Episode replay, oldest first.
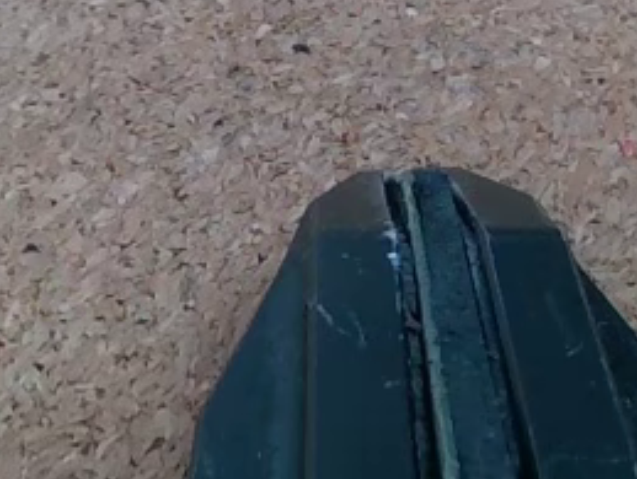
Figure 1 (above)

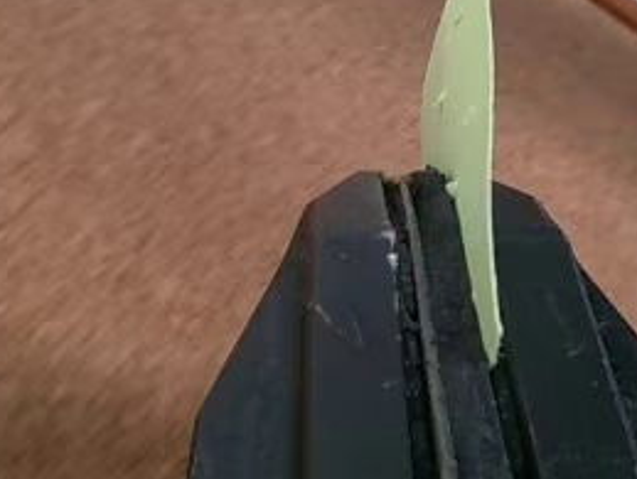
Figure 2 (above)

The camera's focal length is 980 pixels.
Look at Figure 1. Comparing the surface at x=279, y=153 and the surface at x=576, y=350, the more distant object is the surface at x=279, y=153.
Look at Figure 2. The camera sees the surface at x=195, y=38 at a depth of 19 cm.
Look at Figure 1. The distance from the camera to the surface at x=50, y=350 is 10 cm.
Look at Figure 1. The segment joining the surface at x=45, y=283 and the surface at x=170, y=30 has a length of 4 cm.
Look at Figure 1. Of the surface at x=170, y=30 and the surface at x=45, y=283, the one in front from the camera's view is the surface at x=45, y=283.
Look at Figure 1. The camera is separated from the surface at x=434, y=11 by 13 cm.
